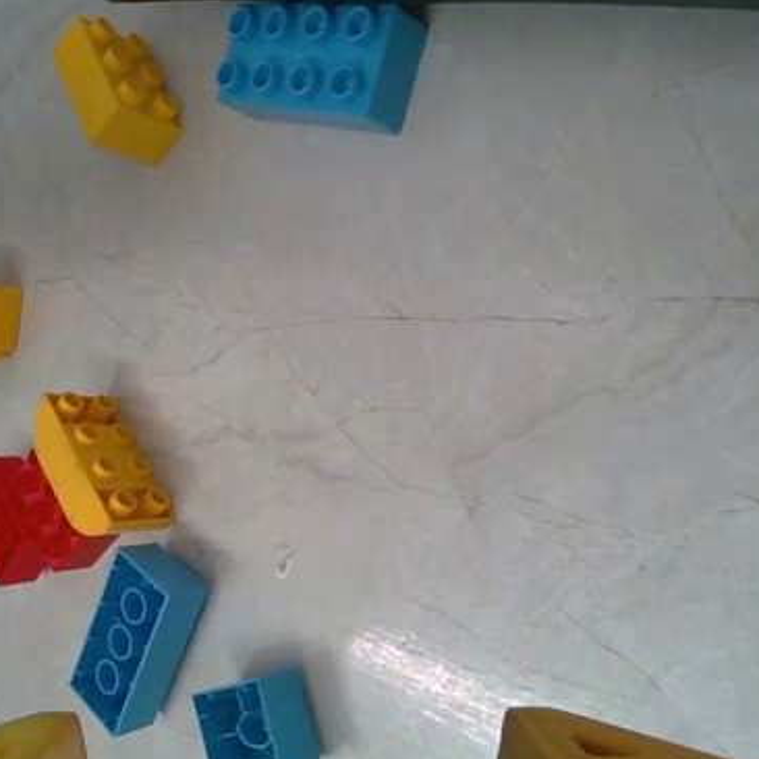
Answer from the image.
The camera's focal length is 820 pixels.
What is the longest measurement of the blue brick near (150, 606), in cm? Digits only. 7.0
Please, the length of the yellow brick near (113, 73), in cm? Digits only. 5.6
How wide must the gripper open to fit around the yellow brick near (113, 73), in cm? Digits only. 3.5
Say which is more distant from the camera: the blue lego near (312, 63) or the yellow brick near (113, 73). yellow brick
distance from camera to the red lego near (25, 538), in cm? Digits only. 33.3
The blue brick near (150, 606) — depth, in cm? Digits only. 28.9
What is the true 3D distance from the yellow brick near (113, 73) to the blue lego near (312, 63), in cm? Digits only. 8.7
